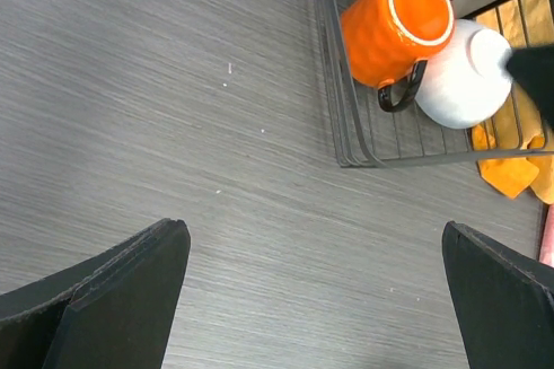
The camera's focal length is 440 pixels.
Hooking the orange mug and towing it rightward across the picture would take it which way, toward the centre or away from the centre? Away from the centre.
Which of left or right would make the claim 'the orange mug isn't on the gripper's ___' a lie, judging by the camera view? Right.
